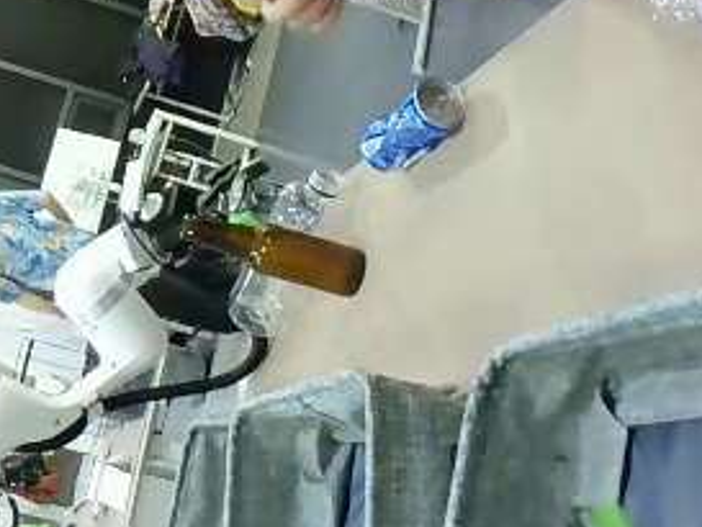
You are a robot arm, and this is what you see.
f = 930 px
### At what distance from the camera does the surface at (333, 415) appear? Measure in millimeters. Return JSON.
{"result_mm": 705}

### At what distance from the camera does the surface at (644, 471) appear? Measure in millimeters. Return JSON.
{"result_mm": 472}

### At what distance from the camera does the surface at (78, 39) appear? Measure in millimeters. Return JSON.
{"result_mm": 6471}

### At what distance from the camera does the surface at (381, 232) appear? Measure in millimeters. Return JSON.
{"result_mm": 941}

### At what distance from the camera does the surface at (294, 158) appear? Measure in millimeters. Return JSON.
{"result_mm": 4917}

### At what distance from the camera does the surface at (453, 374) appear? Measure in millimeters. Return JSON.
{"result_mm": 718}

